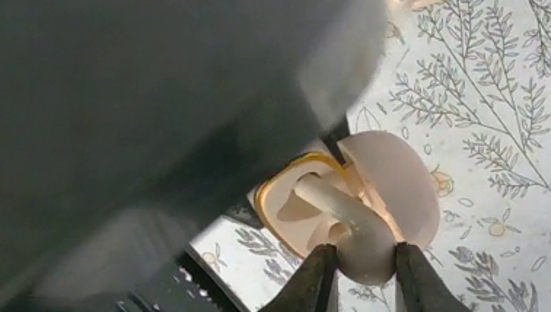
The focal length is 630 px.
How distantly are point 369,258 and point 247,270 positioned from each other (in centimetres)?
27.3

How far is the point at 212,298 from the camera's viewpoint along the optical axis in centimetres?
41.8

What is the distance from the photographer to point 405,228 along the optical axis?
0.482 ft

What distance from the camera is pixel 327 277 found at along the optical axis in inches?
4.60

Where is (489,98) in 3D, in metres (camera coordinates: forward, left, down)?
(0.318, -0.112, -0.030)

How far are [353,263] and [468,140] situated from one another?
0.21m

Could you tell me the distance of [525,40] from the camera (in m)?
0.30

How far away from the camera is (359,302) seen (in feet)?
1.30

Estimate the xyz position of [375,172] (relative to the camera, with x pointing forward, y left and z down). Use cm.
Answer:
(14.5, -2.3, 0.4)

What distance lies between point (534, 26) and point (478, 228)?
120mm

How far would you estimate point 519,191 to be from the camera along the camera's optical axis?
33.7 cm

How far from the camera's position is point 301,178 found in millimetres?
147

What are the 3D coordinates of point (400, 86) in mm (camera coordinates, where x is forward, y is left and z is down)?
(327, -66, -36)

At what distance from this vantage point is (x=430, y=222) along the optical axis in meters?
0.15

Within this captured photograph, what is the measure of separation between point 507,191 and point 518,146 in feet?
0.09

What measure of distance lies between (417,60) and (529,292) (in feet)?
0.53

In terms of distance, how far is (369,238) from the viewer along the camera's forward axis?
0.14 metres
